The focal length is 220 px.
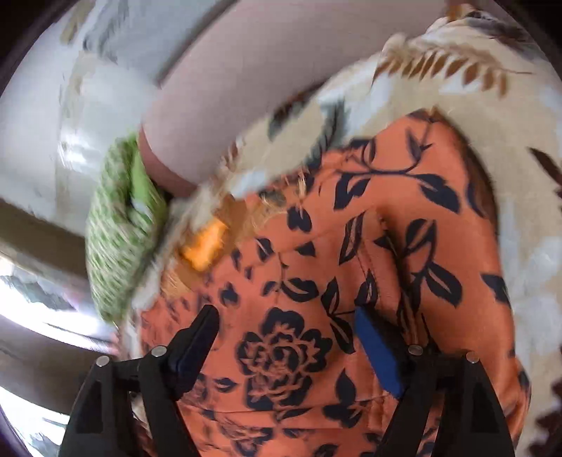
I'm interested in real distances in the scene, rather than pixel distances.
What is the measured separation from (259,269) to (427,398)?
13.8cm

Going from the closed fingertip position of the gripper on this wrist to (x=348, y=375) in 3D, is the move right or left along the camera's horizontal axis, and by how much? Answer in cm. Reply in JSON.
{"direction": "right", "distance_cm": 3.2}

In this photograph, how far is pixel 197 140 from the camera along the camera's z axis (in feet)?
1.024

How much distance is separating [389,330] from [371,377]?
0.029 m

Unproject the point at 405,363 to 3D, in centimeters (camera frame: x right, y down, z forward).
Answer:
(4.5, 4.3, 6.3)

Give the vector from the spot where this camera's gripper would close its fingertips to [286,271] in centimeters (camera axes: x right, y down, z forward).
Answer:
(0.0, -2.1, 1.4)

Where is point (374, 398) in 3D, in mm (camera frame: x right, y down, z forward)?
(44, 73, 80)

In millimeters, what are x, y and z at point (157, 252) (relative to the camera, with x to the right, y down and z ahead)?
(-265, 9, 394)

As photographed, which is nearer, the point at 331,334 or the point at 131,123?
the point at 331,334

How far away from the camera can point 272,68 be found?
22.1cm

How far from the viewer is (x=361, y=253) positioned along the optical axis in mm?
112

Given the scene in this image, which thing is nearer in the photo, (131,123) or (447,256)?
(447,256)

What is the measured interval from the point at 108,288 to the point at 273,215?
1.654 feet

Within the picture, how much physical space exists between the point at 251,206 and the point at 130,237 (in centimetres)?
29.5

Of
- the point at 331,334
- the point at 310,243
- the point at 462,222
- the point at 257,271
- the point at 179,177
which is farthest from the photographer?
the point at 179,177

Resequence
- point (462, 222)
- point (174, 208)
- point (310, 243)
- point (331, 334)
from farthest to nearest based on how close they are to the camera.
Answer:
point (174, 208)
point (310, 243)
point (331, 334)
point (462, 222)

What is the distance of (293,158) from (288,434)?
23.0 cm

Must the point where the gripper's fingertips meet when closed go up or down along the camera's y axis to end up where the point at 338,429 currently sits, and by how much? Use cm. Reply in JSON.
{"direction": "down", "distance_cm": 6.0}

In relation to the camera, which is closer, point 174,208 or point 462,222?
point 462,222

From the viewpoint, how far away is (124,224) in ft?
1.091

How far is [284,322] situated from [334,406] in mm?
61

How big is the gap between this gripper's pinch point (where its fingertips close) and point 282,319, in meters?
0.009

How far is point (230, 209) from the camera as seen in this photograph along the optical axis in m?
0.229

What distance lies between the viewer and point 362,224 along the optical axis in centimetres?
11.5

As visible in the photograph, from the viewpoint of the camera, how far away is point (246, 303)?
160mm

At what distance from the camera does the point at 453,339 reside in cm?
6.8

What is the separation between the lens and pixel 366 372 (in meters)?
0.090
